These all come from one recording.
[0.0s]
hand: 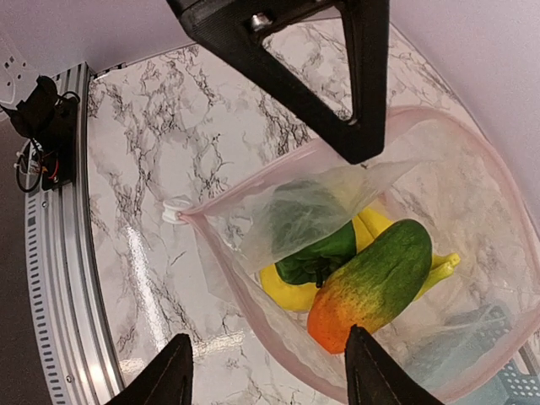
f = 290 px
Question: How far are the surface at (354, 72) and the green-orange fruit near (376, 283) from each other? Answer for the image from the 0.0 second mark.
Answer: Close to 14.0 cm.

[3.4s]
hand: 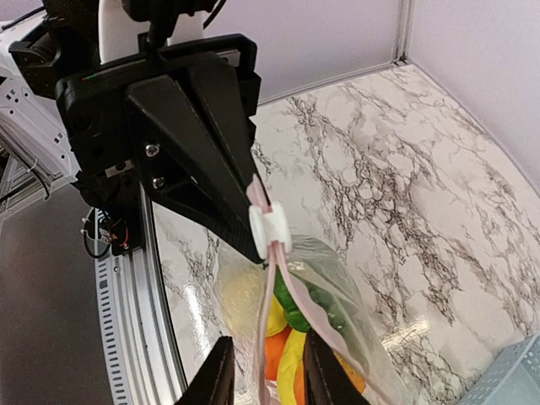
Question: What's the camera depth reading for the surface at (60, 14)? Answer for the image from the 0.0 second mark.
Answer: 40.6 cm from the camera.

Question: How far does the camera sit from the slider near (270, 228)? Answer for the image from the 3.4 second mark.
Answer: I'd estimate 9.0 cm.

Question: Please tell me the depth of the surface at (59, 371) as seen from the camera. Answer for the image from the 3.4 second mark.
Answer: Looks like 37.3 cm.

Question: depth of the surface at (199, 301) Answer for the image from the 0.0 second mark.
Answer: Close to 33.9 cm.

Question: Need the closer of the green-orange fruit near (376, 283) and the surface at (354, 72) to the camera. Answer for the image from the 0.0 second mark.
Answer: That would be the surface at (354, 72).

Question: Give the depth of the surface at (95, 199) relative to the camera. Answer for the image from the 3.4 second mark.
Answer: Roughly 43.2 cm.

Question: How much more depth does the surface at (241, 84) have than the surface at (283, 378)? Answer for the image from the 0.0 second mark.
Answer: Close to 17.7 cm.

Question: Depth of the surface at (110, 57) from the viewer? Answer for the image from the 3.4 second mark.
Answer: It's about 10.6 cm away.

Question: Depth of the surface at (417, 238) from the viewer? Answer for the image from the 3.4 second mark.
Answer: Looks like 40.9 cm.

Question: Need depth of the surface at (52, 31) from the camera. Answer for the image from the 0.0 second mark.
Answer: 42.8 cm from the camera.

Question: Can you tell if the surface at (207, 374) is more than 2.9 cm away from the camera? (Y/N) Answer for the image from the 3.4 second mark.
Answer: Y

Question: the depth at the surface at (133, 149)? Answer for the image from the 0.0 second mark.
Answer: 42.7 cm, roughly.

